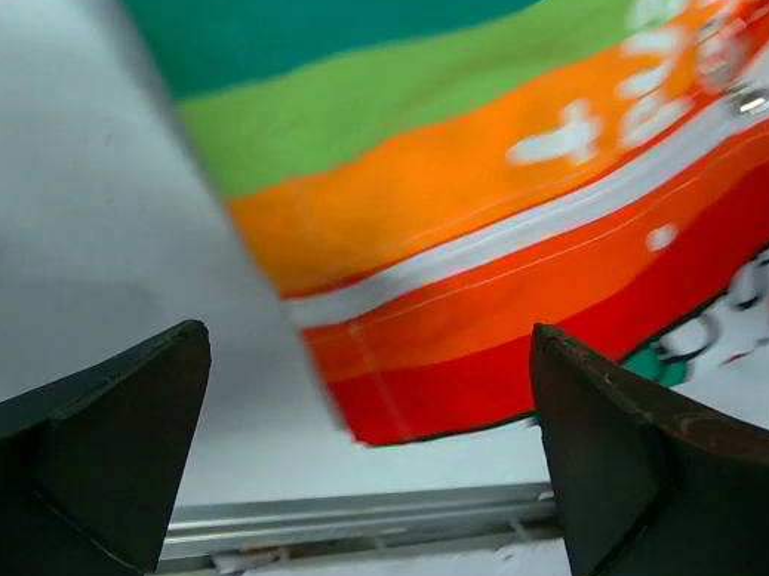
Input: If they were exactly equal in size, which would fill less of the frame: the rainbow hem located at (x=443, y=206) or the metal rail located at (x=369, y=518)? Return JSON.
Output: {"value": "the metal rail"}
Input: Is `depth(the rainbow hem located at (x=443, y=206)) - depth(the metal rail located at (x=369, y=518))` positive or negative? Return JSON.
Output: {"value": "negative"}
